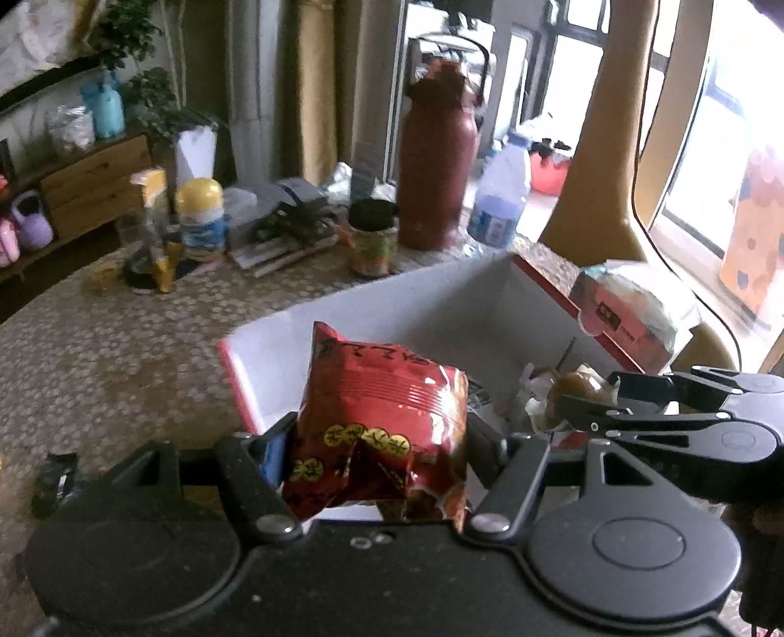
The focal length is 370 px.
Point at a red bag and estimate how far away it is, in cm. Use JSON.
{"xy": [382, 422], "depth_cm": 11.3}
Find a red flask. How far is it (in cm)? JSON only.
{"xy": [436, 162], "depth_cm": 41.8}
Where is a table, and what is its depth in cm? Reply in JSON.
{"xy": [98, 343], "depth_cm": 34.0}
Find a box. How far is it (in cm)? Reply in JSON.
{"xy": [441, 304], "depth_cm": 33.2}
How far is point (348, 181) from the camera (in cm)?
56.5
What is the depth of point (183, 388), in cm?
31.8
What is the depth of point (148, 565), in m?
0.042
